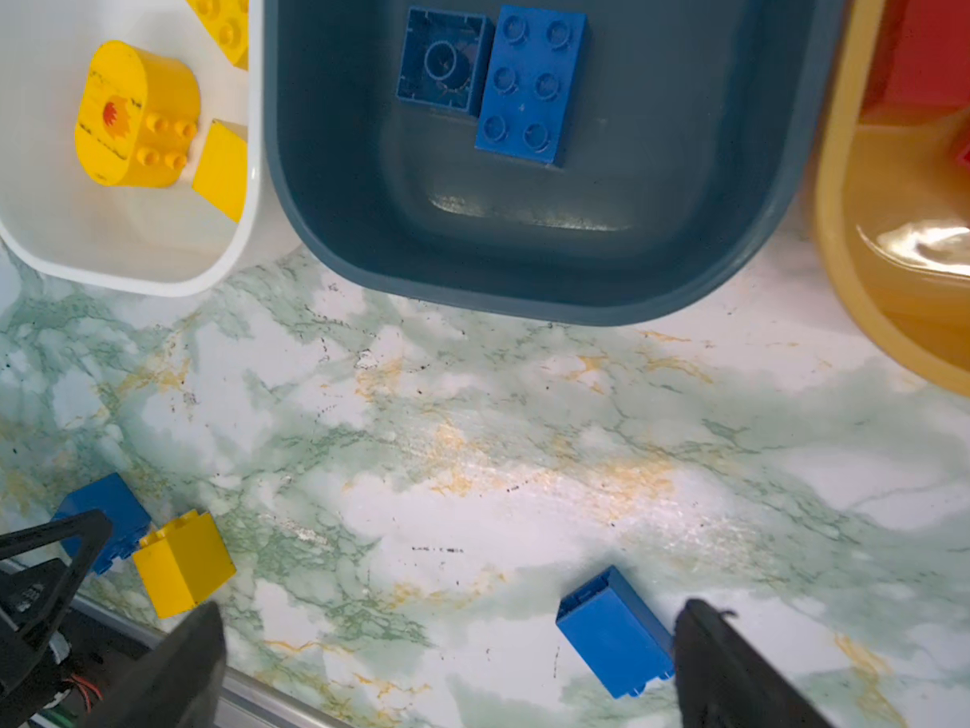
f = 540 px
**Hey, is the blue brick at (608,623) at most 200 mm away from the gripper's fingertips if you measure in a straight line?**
Yes

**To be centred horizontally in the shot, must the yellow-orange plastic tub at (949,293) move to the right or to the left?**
left

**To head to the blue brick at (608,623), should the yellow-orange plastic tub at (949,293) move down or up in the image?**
down

